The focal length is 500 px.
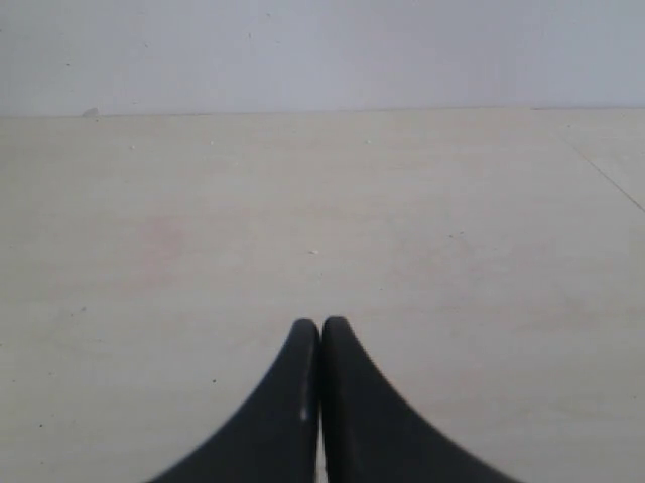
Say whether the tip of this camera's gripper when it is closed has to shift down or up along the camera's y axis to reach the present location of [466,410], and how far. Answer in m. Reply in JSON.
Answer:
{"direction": "down", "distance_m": 0.086}

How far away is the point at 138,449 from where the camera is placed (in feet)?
0.948

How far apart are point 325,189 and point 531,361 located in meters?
0.261

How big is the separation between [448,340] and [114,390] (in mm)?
228

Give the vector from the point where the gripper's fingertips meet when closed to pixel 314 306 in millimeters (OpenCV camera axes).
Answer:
(-4, 34, 261)

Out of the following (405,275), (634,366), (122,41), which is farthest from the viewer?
(122,41)

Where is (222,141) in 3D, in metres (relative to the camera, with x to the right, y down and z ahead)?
(-0.121, -0.098, 0.610)

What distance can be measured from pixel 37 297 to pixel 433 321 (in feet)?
0.998

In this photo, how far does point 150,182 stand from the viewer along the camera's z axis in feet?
1.735

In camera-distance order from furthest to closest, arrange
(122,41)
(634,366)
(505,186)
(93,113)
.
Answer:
(93,113) > (122,41) > (505,186) > (634,366)

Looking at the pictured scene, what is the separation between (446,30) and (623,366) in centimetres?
43.9

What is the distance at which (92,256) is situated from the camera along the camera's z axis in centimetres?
43.0

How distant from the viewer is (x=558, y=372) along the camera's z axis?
0.334 metres

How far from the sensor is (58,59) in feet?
2.030

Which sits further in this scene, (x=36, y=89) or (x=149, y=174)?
(x=36, y=89)

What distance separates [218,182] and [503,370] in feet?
1.097

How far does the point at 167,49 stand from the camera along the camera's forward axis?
2.026ft

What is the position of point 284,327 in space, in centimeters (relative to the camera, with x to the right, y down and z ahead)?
(-2.7, 7.8, 36.4)

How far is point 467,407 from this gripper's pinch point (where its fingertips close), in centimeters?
22.9

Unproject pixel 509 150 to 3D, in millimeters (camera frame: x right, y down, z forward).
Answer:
(225, -84, 598)

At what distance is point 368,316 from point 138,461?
0.582 feet

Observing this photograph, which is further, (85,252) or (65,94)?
(65,94)

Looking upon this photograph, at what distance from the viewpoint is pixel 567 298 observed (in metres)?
0.392

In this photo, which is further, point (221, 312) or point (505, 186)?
point (505, 186)

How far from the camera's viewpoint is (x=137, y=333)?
14.14 inches

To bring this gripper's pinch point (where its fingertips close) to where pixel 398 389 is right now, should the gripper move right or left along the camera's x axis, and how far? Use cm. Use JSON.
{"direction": "right", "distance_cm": 5.1}

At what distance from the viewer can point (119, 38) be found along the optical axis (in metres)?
0.606
